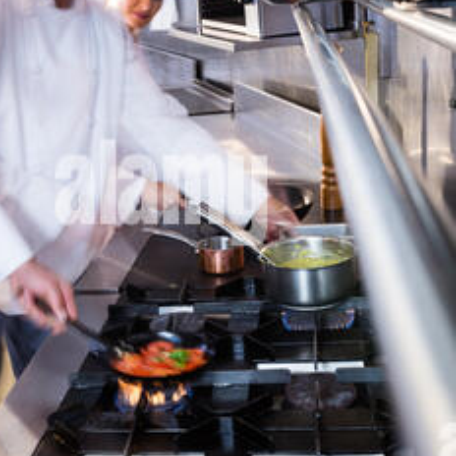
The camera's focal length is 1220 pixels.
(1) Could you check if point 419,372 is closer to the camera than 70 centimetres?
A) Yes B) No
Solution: B)
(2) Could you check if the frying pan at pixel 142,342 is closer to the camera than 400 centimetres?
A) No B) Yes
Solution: B)
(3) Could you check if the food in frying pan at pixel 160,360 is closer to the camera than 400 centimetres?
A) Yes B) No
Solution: A)
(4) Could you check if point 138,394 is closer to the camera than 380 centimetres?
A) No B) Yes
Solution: B)
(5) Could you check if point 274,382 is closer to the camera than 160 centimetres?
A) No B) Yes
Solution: A)
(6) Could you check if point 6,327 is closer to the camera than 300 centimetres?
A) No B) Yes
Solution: A)
